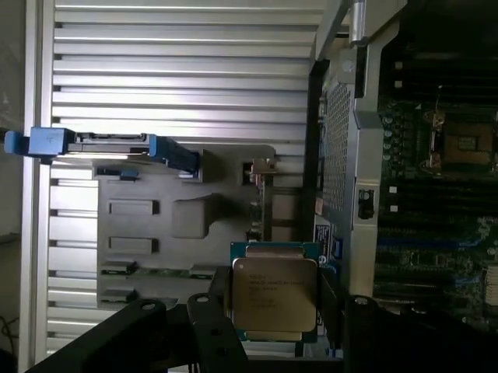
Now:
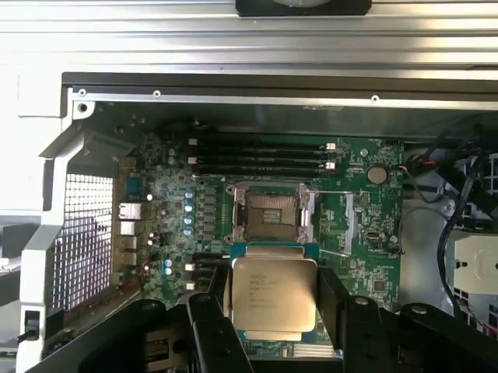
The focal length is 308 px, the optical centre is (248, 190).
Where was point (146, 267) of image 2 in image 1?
hidden
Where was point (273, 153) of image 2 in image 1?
[472, 80]
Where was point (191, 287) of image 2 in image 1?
[396, 209]
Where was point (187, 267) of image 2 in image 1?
[390, 190]
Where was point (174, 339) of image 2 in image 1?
on the gripper
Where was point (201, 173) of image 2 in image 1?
[399, 99]
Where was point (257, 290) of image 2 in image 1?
moved
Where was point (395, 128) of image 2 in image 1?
out of view
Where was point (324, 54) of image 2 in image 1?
out of view
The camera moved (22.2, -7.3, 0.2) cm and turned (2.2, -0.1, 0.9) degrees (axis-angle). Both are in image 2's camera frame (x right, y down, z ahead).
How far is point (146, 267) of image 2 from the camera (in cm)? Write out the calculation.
In image 1: hidden, so can't triangulate
Depth ≈ 33.9 cm
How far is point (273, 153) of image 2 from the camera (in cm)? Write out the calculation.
In image 1: (472, 80)
Lens distortion: small
Corrected for the turn = (472, 80) rotated by (-2.2, 0.1, -0.9) degrees = (468, 90)
Parallax in x = 468 − 273 = 195 px
Pixels from centre = 468 − 248 = 220 px
Depth = (focal length × move right − pixels from centre × move ahead) / parallax = (308 × 22.2 − 220 × 0.2) / 195 = (6837.6 − 44) / 195 = 6793.6 / 195 = 34.8 cm
